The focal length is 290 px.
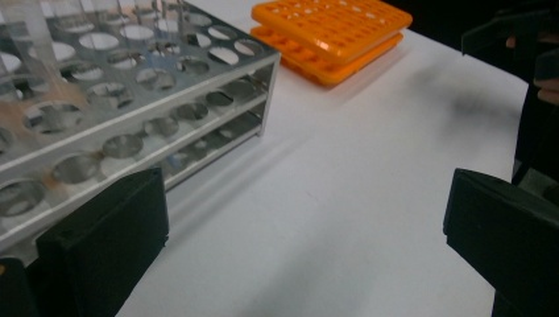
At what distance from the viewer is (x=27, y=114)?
4.27 inches

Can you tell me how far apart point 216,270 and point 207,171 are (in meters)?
0.072

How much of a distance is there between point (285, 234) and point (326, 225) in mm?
31

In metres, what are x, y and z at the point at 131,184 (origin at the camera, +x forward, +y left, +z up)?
(0.073, 0.038, -0.007)

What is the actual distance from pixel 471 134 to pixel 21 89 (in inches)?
15.02

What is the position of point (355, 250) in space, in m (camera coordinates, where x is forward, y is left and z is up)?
(0.186, -0.049, -0.060)

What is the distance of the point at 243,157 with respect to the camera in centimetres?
22.0

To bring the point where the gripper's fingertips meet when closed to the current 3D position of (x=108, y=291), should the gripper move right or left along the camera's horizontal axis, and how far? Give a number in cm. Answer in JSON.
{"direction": "left", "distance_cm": 4.7}

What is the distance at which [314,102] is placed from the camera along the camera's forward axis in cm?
29.5

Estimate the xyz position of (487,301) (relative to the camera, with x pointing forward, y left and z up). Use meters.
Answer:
(0.181, -0.132, -0.091)

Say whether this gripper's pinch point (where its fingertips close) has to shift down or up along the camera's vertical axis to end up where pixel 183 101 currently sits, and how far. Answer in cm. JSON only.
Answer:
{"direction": "up", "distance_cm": 3.6}

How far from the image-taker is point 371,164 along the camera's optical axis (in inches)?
9.79

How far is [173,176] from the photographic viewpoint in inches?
6.95

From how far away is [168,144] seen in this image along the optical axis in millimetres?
155

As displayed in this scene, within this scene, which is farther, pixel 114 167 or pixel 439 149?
pixel 439 149

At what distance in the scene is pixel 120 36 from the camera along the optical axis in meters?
0.163

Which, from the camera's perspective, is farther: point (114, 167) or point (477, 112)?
point (477, 112)

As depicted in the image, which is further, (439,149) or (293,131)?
(439,149)

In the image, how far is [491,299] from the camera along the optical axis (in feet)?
0.599

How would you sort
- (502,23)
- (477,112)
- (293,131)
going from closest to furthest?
(293,131) → (502,23) → (477,112)

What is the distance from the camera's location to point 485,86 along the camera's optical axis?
0.421 m

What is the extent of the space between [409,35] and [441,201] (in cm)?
38.5

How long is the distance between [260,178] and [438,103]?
0.268 m

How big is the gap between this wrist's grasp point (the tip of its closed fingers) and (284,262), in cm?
7.8

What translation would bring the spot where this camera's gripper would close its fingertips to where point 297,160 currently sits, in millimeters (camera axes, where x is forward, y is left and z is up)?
(118, -5, 6)

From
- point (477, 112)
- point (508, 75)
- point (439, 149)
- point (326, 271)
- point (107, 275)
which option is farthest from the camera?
point (508, 75)

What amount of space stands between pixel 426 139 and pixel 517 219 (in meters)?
0.252
